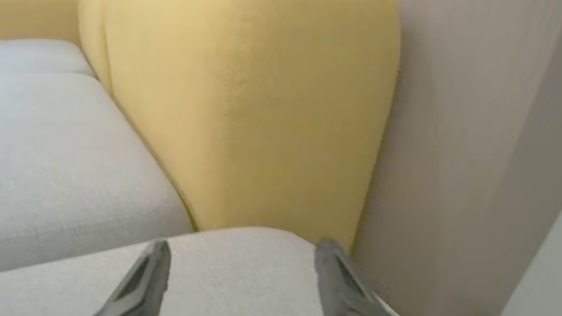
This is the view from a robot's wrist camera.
<question>Which is nearer in depth, the point at (183, 75) or the point at (378, 222)? Return JSON.</question>
<answer>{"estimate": "point at (183, 75)"}</answer>
<question>Between the point at (97, 49) and the point at (125, 216), which is at greater depth? Return JSON.</question>
<answer>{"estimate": "point at (97, 49)"}</answer>
<question>Is the point at (186, 298) or the point at (541, 32) the nearer one? Return JSON.</question>
<answer>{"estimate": "point at (186, 298)"}</answer>
<question>In this image, is the point at (358, 9) over 23 cm away from the camera? Return JSON.</question>
<answer>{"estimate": true}</answer>
